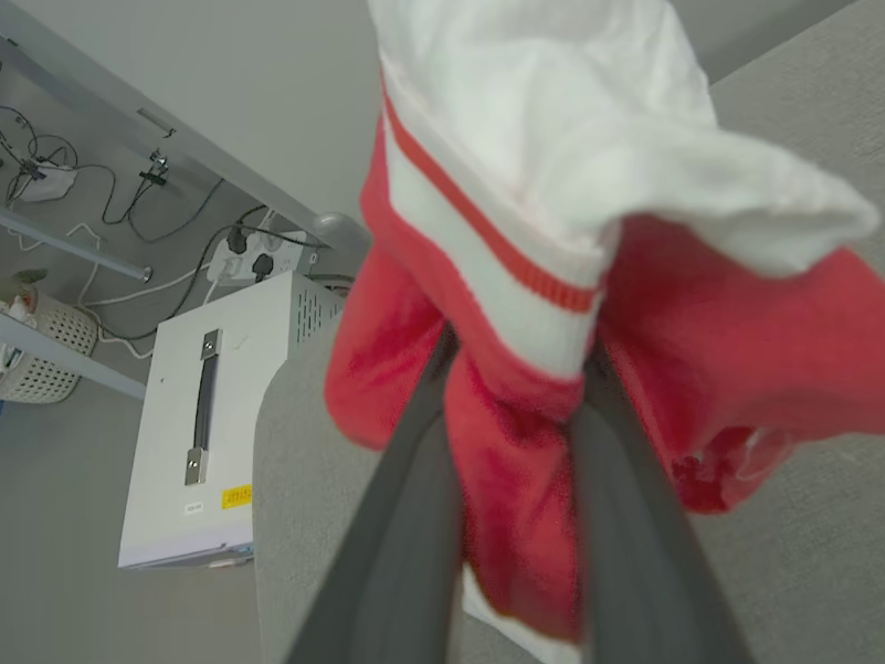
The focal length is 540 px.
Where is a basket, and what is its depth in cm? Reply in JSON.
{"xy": [38, 383], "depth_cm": 104.5}
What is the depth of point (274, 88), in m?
0.467
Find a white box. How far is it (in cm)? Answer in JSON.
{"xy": [185, 519], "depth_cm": 61.5}
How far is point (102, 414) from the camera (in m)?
1.040
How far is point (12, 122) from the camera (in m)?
1.840
